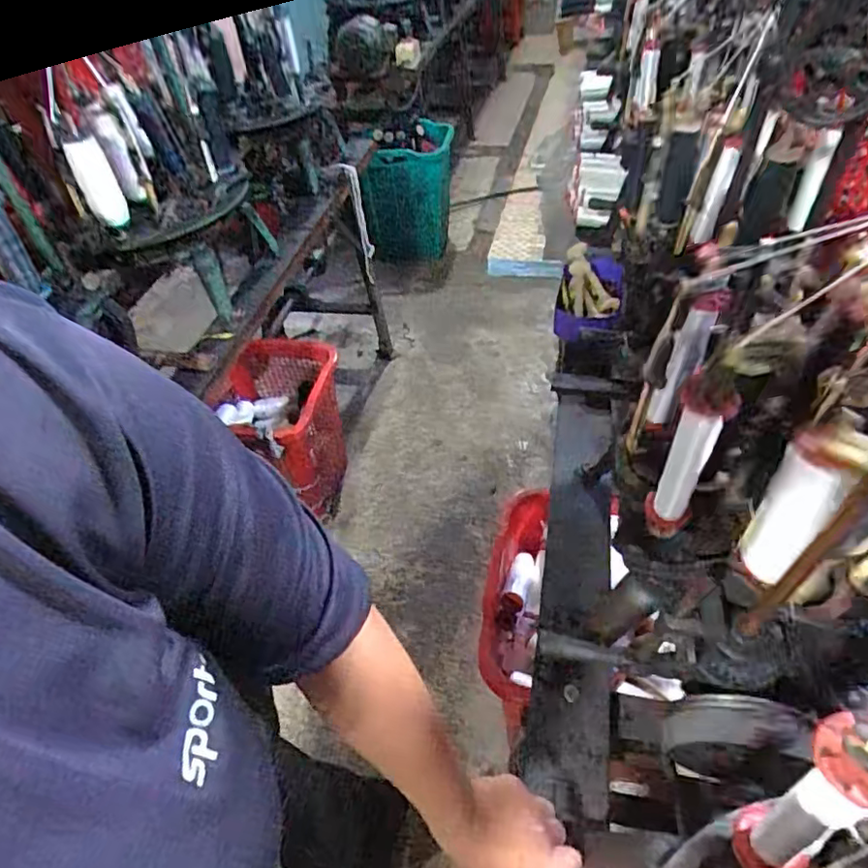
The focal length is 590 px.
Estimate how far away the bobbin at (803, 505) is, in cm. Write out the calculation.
Opposite edges: (853, 428), (744, 570)
True size ≈ 14.1 cm
Size in the image = sqrt((853 - 744)^2 + (570 - 428)^2) = 179 px
Depth = focal length * true size / size in the image = 590 * 14.1 / 179 = 46.5 cm
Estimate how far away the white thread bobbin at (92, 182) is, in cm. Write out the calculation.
Opposite edges: (77, 139), (120, 229)
True size ≈ 15.4 cm
Size in the image = sqrt((120 - 77)^2 + (229 - 139)^2) = 100 px
Depth = focal length * true size / size in the image = 590 * 15.4 / 100 = 90.9 cm
